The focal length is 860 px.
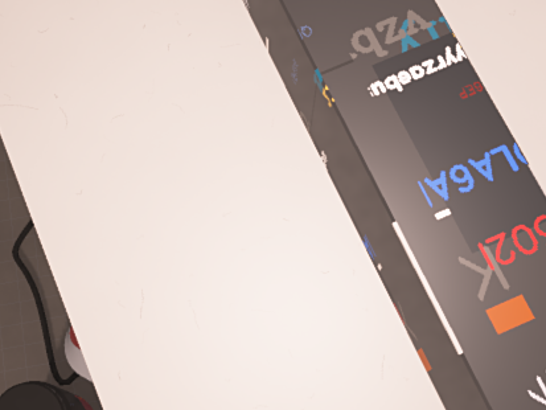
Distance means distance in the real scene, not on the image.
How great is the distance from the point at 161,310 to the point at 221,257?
0.085 ft

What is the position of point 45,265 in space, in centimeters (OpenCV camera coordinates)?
(-25.8, 6.8, 96.2)

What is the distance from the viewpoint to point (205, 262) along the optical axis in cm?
28.0

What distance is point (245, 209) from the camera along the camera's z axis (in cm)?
28.5

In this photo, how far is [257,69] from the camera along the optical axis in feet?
0.986

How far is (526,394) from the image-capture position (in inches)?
8.75

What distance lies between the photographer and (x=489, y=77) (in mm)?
301

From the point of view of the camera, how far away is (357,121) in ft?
0.801

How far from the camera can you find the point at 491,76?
30.1 cm

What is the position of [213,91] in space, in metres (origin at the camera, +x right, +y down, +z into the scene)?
(-0.021, -0.039, 0.298)

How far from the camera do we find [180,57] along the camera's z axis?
302 mm

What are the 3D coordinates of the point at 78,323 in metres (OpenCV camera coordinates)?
(-0.063, 0.038, 0.273)

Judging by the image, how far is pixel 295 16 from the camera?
254 millimetres
